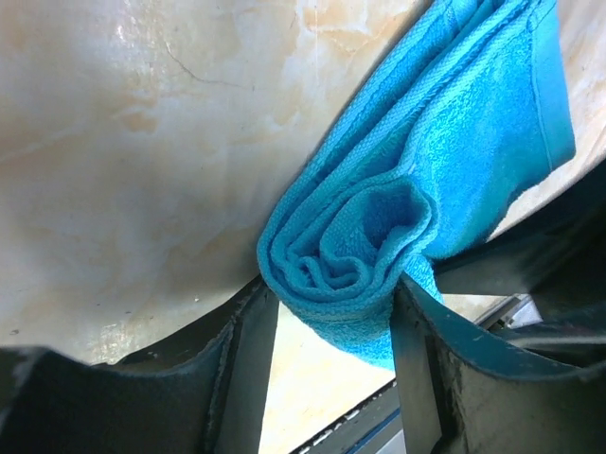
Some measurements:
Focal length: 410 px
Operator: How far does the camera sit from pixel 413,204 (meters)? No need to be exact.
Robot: About 0.14 meters from the camera.
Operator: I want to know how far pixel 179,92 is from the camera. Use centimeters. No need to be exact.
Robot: 9 centimeters from the camera.
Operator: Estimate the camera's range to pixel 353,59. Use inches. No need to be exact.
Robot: Its depth is about 5 inches.
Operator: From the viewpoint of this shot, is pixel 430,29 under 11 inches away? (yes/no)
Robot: Yes.
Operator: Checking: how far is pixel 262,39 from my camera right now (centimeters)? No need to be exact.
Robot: Roughly 10 centimeters from the viewpoint.
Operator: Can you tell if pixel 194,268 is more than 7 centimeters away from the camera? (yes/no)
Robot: Yes.
